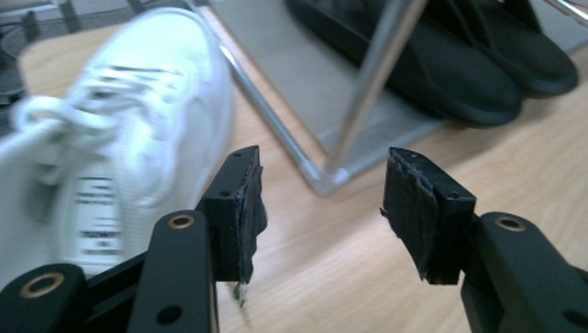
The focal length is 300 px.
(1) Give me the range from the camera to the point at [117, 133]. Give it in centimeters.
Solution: 14.8 cm.
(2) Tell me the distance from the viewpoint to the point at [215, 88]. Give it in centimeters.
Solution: 19.6 cm.
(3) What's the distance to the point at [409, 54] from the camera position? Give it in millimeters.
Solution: 253 mm.
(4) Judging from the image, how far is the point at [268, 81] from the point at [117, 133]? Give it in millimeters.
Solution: 153 mm.
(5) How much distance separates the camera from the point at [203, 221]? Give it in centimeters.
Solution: 7.2 cm.
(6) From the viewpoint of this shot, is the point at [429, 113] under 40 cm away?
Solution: Yes.
